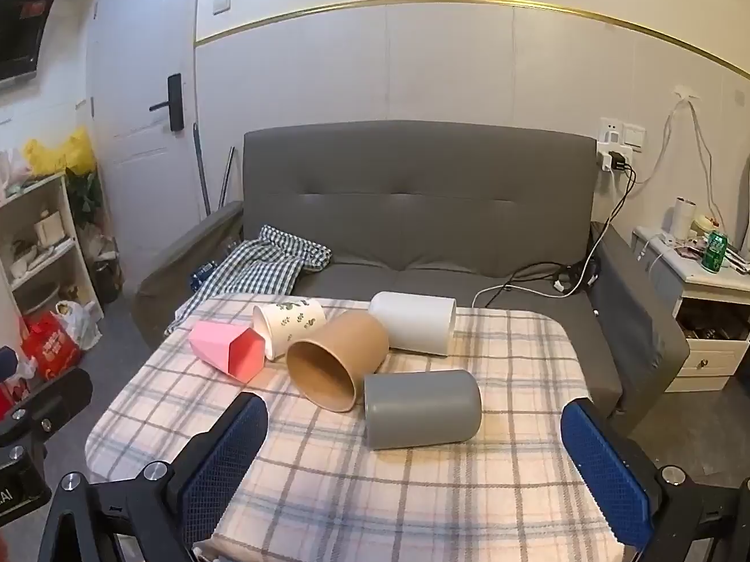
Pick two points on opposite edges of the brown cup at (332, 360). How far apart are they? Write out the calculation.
Physical size ≈ 11.7 cm
Endpoints: (307, 398), (365, 311)
Size in pixels = √((365 − 307)² + (398 − 311)²) = 105 px
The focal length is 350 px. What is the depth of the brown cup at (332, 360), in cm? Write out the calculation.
Depth = focal length × physical size / size in pixels = 350 × 11.7 / 105 = 39.0 cm
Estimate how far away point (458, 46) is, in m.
0.883
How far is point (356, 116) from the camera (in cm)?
104.0
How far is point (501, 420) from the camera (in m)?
0.346
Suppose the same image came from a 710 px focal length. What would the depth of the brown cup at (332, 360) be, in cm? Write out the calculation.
Depth = focal length × physical size / size in pixels = 710 × 11.7 / 105 = 79.1 cm
